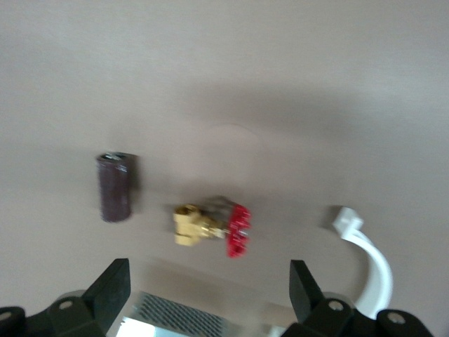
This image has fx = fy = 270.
The distance separating the red-handled brass valve located at (214, 227) from the fingertips is 10.0 cm.
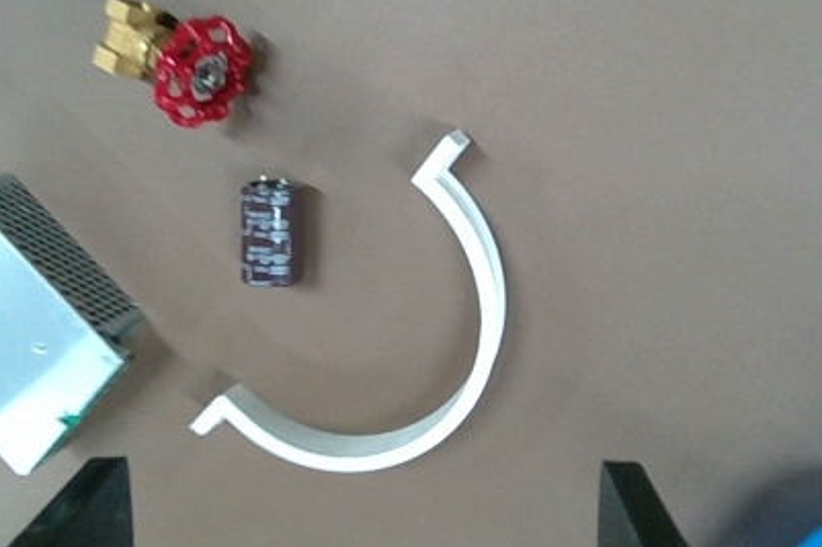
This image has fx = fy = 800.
The distance separating the electrolytic capacitor from the fingertips is 21.3 cm.
